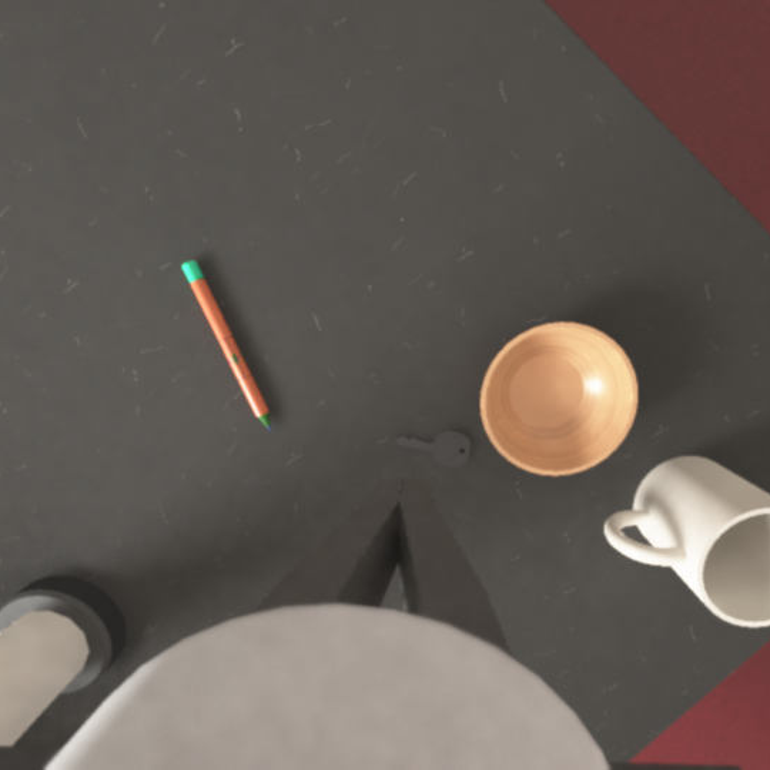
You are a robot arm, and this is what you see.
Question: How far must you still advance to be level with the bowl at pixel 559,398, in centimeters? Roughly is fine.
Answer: About 15cm along the axis.

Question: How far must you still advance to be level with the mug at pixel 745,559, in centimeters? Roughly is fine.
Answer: About 13cm along the axis.

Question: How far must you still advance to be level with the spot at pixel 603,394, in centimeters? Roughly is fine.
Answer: About 14cm along the axis.

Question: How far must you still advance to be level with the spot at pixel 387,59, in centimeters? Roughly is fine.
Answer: About 14cm along the axis.

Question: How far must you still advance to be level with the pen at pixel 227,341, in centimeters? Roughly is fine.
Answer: About 14cm along the axis.

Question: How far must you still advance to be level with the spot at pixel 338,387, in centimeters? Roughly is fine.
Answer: About 15cm along the axis.

